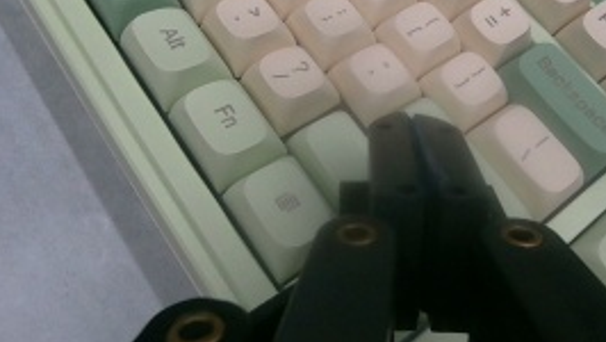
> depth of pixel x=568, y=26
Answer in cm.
12.9 cm
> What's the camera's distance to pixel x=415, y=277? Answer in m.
0.077 m
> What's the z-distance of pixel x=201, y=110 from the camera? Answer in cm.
11.0 cm
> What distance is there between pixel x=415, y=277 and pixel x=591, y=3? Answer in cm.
10.9 cm
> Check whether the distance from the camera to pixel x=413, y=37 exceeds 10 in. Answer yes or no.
No
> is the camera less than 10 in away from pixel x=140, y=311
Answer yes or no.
Yes
